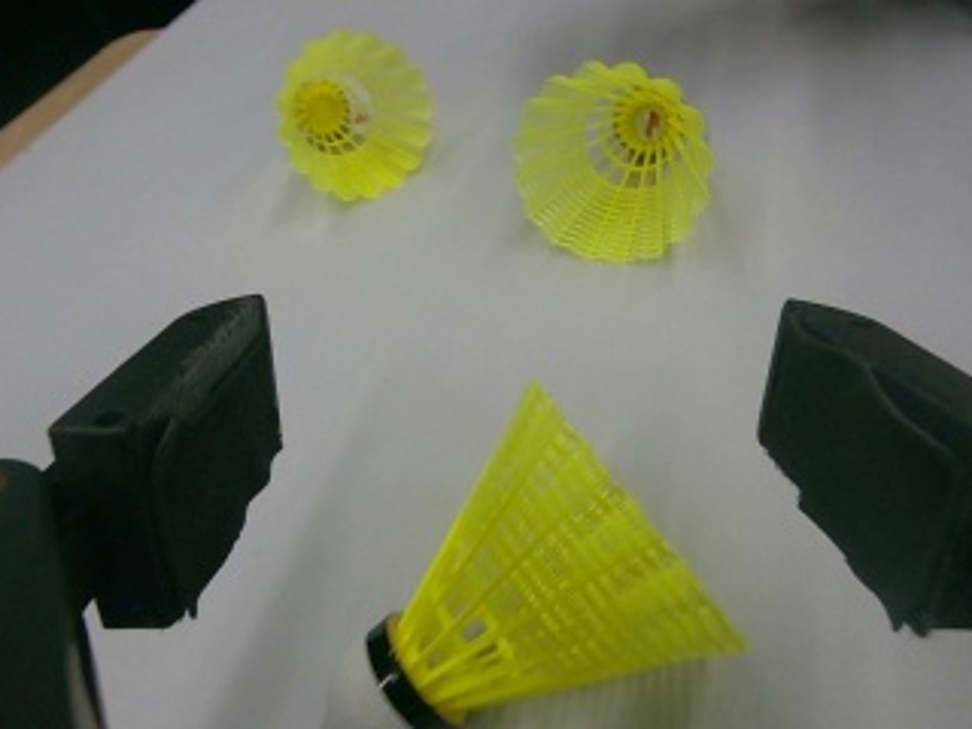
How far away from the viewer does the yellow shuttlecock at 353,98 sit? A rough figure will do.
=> The camera is separated from the yellow shuttlecock at 353,98 by 28 centimetres.
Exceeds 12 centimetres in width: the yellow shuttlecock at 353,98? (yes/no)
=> no
